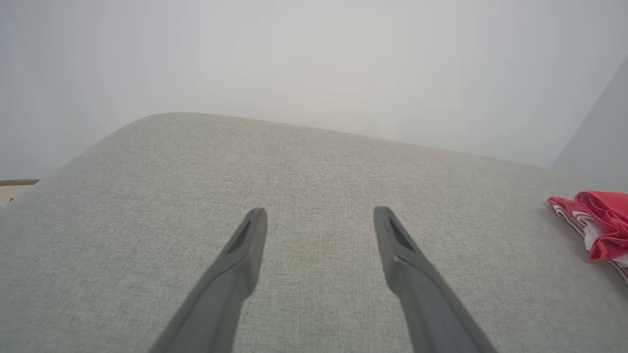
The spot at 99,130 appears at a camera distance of 709 mm.
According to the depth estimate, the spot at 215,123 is 455 mm from the camera.
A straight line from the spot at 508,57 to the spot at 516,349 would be 624 mm long.
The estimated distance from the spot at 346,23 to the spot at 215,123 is 344 mm.
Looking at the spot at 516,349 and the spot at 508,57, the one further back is the spot at 508,57.
